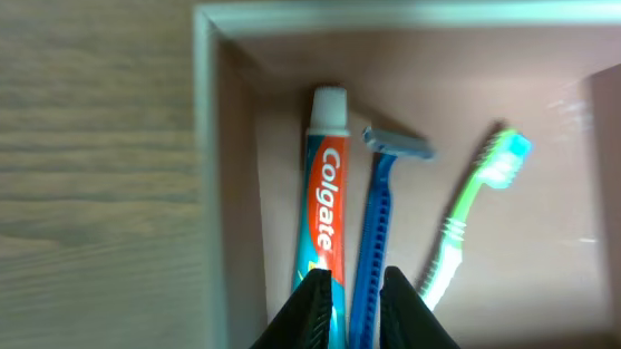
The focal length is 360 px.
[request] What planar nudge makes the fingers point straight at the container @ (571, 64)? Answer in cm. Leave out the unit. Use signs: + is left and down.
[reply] -11.7, -3.4
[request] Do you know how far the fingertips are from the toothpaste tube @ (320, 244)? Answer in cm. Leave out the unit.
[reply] 7.5
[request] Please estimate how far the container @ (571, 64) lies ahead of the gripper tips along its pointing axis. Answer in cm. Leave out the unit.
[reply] 11.9
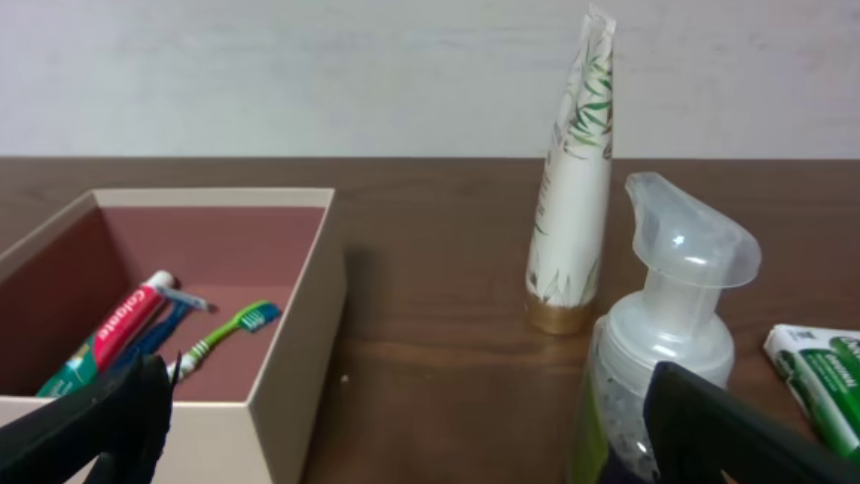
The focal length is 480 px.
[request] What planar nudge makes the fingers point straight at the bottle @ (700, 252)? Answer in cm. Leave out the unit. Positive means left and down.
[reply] -8.7, -0.4
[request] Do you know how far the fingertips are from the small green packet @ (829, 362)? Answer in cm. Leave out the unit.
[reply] 30.3
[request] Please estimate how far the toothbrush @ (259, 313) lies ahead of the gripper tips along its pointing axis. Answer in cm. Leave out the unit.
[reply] 22.5
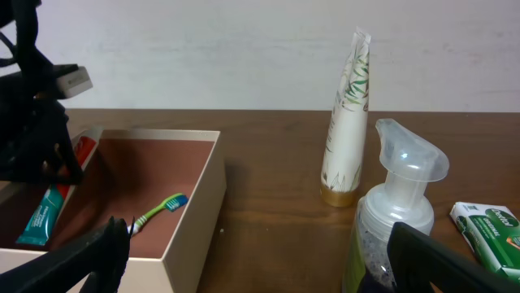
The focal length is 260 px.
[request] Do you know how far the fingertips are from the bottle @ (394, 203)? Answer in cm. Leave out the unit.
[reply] 10.7
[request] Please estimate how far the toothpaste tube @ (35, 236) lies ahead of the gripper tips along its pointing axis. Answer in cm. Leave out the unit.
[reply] 12.2
